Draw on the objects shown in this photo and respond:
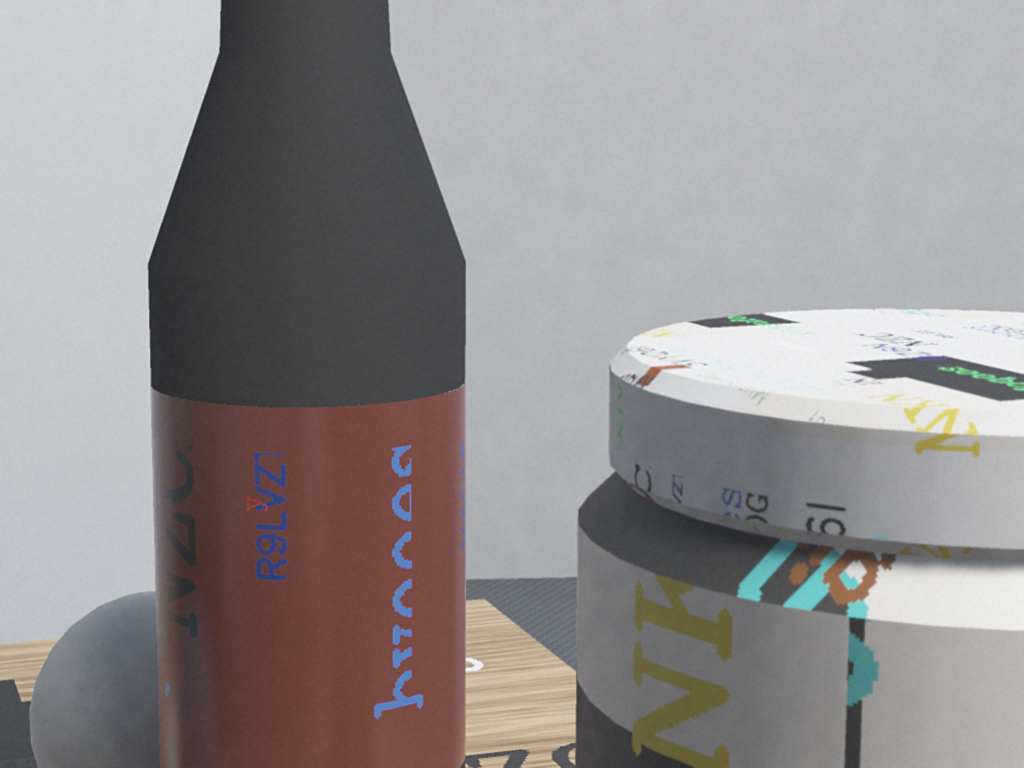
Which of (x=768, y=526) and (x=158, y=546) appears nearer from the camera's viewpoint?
(x=768, y=526)

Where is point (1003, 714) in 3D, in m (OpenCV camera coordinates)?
(0.047, 0.032, 0.188)

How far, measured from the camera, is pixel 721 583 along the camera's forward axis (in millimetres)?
199

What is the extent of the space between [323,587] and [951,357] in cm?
16.1

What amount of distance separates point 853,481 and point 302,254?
171mm

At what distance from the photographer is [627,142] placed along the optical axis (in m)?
2.995

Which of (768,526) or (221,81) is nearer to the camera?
(768,526)

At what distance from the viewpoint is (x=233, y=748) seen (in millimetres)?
361

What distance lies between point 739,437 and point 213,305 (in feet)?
0.554

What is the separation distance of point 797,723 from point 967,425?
1.34 inches

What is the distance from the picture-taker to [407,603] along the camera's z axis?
0.361m

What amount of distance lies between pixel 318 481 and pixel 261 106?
6.8cm

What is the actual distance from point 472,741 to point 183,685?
0.163m

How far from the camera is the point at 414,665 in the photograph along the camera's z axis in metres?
0.364

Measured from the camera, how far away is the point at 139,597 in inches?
17.34

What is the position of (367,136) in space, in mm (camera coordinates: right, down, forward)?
(-26, -44, 353)

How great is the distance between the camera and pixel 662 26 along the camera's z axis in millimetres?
2971

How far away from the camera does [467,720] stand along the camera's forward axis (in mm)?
532

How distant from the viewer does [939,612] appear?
0.188 m

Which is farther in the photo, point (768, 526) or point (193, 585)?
point (193, 585)

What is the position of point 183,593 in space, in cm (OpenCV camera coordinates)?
(-6.1, 3.9, 36.3)
